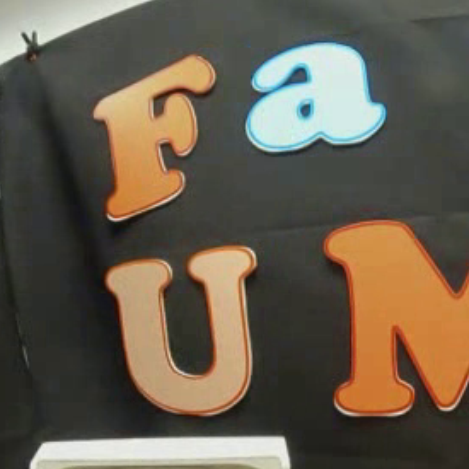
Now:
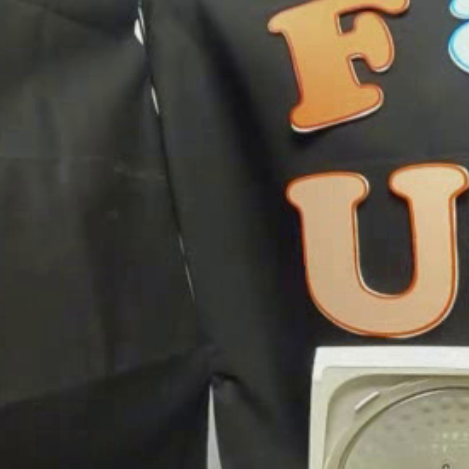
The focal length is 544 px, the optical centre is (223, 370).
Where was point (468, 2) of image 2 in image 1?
[270, 73]
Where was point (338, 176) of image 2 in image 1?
[146, 263]
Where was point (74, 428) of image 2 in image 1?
out of view
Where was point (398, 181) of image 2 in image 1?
[195, 266]
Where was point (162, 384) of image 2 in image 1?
[5, 460]
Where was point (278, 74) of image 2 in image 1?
[99, 162]
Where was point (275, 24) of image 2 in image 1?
[99, 111]
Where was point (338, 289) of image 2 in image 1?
[152, 370]
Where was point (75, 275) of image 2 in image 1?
out of view
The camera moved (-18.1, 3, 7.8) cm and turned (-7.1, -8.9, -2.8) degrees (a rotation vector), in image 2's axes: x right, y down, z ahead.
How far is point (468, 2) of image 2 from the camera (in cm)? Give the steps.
Same point in image 1: (270, 73)
Lens distortion: too large to triangulate
Depth ≈ 65.0 cm
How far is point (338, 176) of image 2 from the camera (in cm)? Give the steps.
Same point in image 1: (146, 263)
Lens distortion: too large to triangulate
Depth ≈ 90.5 cm
